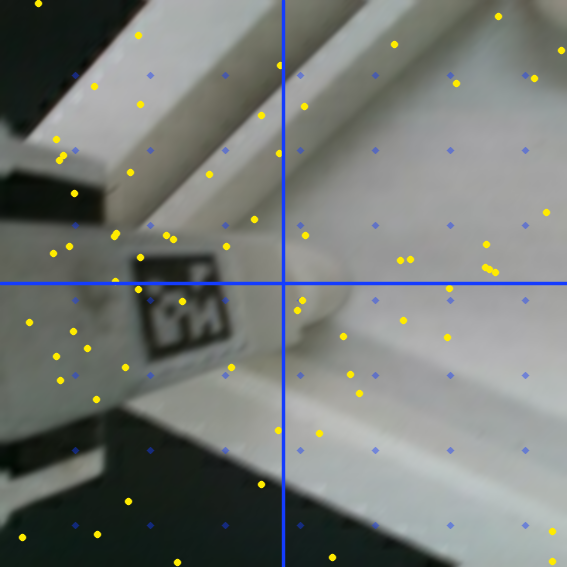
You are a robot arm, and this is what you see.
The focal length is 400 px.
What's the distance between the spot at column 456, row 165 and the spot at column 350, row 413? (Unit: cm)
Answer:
8.4 cm.
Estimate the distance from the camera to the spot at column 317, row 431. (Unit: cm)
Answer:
12.8 cm.
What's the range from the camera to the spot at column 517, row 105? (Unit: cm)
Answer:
13.0 cm.
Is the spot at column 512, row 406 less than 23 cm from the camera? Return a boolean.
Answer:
True
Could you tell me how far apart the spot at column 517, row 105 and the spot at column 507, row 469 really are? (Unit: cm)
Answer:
11.8 cm.
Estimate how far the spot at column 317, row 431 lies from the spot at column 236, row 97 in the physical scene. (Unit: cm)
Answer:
10.7 cm.
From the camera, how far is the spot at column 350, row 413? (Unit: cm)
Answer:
12.8 cm.
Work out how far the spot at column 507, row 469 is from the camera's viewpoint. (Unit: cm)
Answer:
13.1 cm.
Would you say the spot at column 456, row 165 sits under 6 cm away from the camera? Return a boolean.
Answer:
False
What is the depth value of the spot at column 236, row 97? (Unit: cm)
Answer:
12.6 cm.
